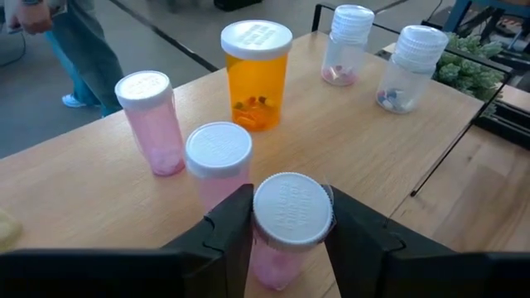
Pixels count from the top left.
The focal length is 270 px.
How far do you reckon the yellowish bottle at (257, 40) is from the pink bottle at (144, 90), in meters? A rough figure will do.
0.07 m or so.
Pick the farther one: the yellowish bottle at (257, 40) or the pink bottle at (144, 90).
The yellowish bottle, it's more distant.
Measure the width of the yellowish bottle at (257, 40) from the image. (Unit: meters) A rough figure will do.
Close to 0.04 m.
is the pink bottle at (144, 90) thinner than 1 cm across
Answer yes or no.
No.
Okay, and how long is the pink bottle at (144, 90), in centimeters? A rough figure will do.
Around 7 cm, longest side.
